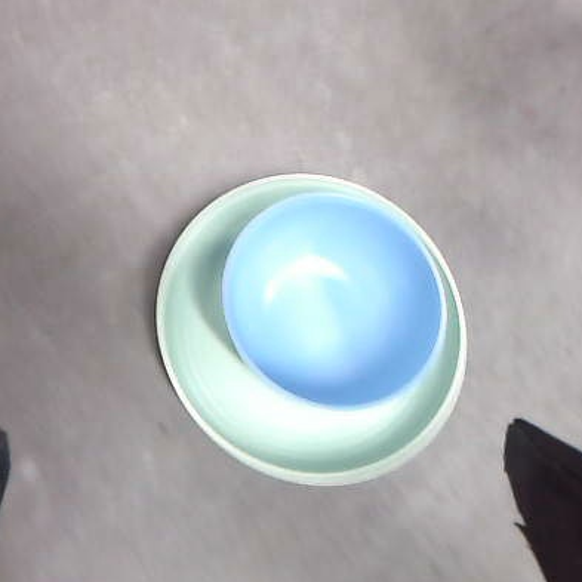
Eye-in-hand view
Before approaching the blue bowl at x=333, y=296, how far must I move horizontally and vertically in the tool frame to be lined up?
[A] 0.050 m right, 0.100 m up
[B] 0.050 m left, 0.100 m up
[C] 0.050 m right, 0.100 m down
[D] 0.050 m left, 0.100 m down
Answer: [C]
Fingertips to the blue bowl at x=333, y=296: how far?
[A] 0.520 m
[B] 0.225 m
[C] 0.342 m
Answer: [C]
